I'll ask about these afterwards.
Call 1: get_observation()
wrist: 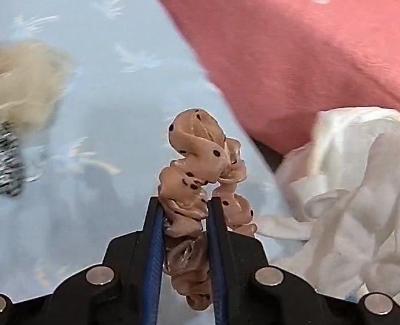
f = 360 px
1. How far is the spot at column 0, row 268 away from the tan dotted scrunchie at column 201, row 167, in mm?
176 millimeters
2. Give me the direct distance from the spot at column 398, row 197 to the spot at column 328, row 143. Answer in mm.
191 millimeters
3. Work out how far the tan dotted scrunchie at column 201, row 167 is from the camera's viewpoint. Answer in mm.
116 millimeters
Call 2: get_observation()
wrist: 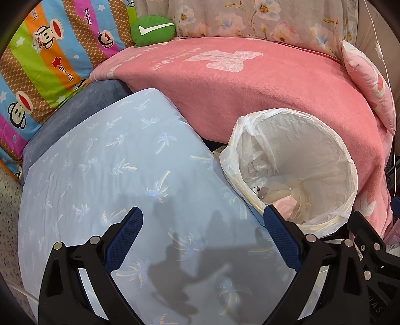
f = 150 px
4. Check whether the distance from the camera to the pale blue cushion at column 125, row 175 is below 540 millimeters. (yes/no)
yes
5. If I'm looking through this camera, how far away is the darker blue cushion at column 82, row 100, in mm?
569 millimeters
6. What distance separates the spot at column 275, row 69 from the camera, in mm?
362 millimeters
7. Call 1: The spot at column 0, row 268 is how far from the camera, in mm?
205 millimeters
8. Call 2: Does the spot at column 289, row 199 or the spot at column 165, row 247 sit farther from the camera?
the spot at column 289, row 199
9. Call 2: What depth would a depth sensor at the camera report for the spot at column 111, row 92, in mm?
609 millimeters
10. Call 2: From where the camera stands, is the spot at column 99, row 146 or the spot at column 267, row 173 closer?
the spot at column 99, row 146
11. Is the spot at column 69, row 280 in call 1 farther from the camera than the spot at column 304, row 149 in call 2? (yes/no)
no
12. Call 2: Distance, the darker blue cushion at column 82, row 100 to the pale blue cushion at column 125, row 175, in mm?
692 millimeters
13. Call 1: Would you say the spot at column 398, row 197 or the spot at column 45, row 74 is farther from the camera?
the spot at column 45, row 74
